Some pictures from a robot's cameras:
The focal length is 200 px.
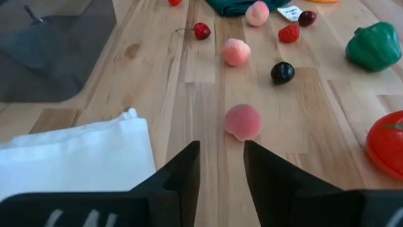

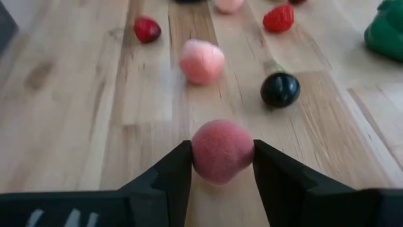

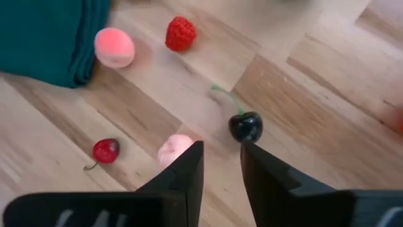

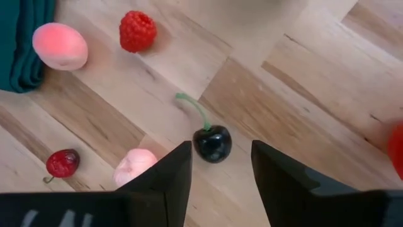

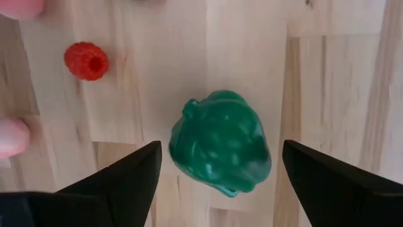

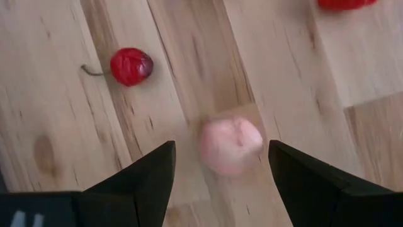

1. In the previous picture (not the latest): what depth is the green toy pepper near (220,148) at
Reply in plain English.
About 8.7 cm.
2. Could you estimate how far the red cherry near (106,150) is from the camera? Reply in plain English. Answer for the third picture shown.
It's about 18.1 cm away.
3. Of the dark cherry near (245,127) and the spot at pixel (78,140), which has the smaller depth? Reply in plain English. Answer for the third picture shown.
The dark cherry near (245,127), by the look of it.
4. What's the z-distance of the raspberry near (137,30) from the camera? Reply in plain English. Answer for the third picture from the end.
I'd say 12.8 cm.
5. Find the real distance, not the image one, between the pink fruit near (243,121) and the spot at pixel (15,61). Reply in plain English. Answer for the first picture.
Looks like 19.5 cm.
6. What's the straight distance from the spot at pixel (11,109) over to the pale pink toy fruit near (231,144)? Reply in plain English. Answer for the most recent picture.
Approximately 16.6 cm.
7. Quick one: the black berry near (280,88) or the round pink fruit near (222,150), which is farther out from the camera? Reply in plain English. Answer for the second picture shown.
It's the black berry.
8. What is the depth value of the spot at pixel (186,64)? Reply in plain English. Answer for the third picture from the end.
14.4 cm.
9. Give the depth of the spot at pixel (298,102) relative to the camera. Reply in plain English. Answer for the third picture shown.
Looks like 15.6 cm.
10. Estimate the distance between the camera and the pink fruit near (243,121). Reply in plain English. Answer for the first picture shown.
Around 17.4 cm.
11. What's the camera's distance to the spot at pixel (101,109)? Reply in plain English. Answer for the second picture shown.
Roughly 14.7 cm.
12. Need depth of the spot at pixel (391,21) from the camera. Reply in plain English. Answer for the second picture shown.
It's roughly 15.3 cm from the lens.
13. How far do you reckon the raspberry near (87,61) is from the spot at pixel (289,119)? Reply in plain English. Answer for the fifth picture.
My estimate is 12.3 cm.
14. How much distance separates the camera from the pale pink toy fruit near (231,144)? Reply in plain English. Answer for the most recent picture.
Its depth is about 10.0 cm.
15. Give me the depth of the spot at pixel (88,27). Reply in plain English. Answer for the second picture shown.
Approximately 20.5 cm.
